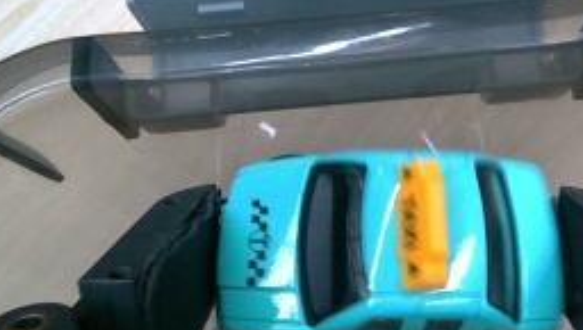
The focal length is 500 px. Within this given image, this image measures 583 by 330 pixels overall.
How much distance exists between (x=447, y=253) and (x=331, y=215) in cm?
2.1

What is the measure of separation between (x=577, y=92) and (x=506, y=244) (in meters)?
0.04

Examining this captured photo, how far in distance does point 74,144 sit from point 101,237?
0.12m

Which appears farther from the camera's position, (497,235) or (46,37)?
(46,37)

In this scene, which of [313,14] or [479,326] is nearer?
[479,326]

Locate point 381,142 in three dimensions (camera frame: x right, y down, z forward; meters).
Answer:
(0.039, -0.010, 0.212)

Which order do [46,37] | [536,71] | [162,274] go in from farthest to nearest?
1. [46,37]
2. [536,71]
3. [162,274]

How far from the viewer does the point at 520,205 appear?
8.5cm

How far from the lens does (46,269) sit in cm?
21.7

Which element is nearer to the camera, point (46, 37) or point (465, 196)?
point (465, 196)

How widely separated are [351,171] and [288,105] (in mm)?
23

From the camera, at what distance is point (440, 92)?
0.325 ft

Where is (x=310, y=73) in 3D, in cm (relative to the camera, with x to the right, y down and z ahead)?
(0.4, -1.7, 9.4)

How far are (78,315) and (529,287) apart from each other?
71 mm

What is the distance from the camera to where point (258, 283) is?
86 mm

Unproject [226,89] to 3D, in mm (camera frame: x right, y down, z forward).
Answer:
(-12, -14, 98)

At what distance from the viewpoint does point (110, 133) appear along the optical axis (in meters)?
0.10

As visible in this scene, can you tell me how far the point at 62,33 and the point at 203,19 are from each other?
166 millimetres

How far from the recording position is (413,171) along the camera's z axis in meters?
0.08

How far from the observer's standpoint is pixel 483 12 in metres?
0.09

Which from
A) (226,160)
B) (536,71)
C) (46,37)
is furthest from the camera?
(46,37)

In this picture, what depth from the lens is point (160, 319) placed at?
0.07 metres

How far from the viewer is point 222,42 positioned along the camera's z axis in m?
0.09
